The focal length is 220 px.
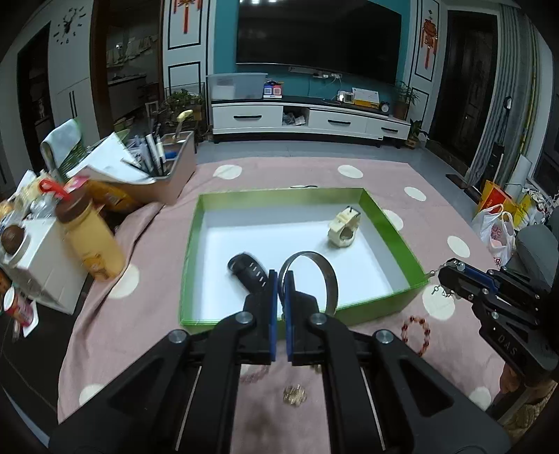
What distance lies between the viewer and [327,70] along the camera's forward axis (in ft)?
5.44

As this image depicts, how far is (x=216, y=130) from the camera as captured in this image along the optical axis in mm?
1679

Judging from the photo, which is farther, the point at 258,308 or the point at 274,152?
the point at 274,152

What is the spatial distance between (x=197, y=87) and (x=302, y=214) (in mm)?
1947

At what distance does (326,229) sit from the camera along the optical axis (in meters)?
0.37

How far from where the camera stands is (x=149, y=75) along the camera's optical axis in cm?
252.9

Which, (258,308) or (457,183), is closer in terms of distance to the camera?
(258,308)

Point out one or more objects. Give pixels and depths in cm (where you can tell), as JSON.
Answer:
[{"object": "thin metal bangle", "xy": [327, 269]}, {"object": "green box", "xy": [391, 244], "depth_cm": 28.3}]

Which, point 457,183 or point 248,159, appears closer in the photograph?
point 248,159

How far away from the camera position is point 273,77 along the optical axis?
170.8 centimetres

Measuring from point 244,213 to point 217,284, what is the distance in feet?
0.41

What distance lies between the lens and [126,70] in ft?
7.54

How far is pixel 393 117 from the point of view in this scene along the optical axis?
191.2cm

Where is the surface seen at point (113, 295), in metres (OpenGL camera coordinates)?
(-0.245, -0.110, -0.232)

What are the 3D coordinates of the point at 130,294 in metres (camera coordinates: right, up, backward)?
(-0.215, -0.106, -0.241)

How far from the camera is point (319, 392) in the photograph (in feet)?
0.57

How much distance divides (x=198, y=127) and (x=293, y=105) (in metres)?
0.84

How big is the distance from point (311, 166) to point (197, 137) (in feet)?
4.76
